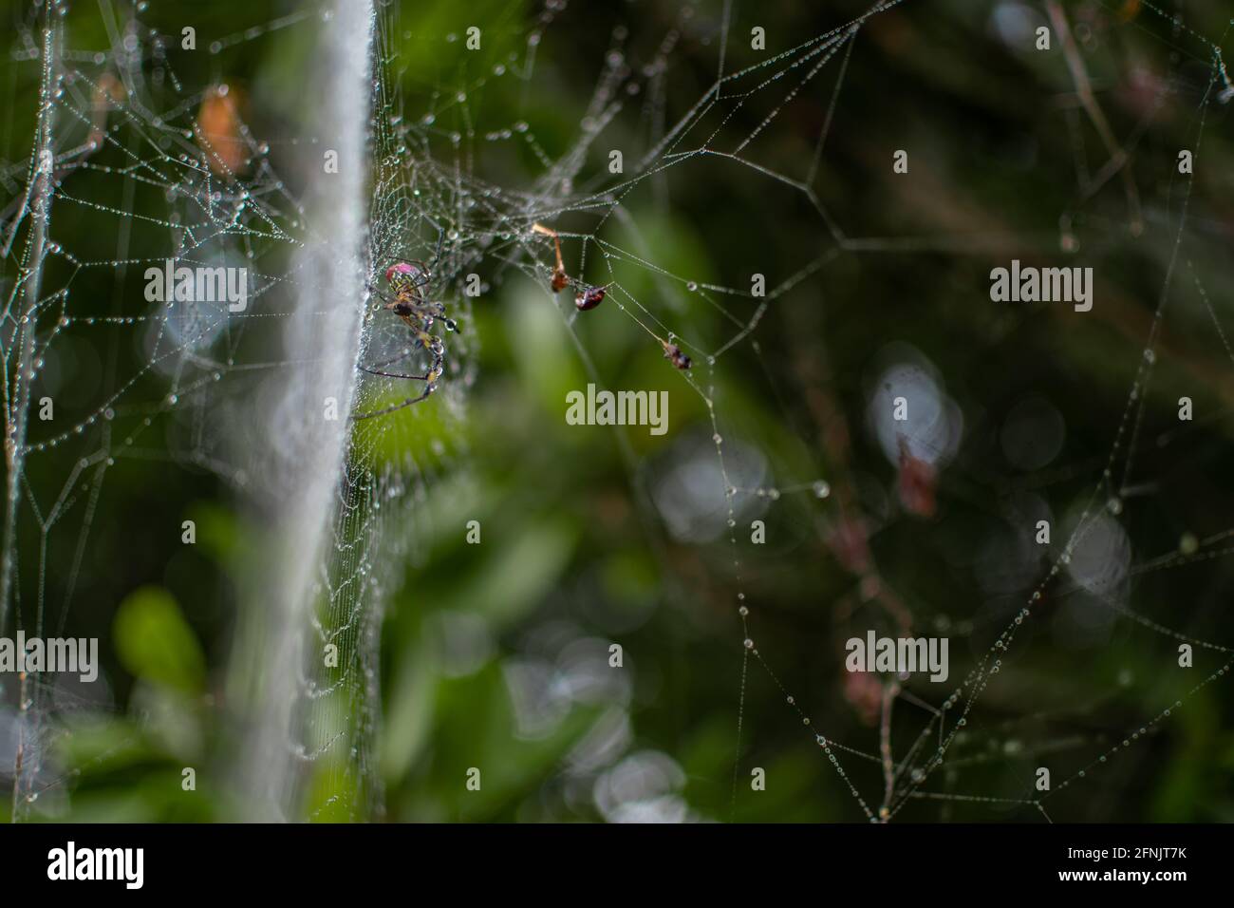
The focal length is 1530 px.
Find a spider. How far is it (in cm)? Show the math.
Pixel: (418, 324)
Endpoints: (410, 406), (415, 259)
Size in the image = √((415 - 410)² + (406 - 259)²) = 147 px
Physical size ≈ 2.6 cm
Distance from the camera = focal length × physical size / size in the image = 1530 × 2.6 / 147 = 27.1 cm
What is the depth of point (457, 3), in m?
0.341
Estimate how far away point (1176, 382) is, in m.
0.349
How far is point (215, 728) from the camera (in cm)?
36.6
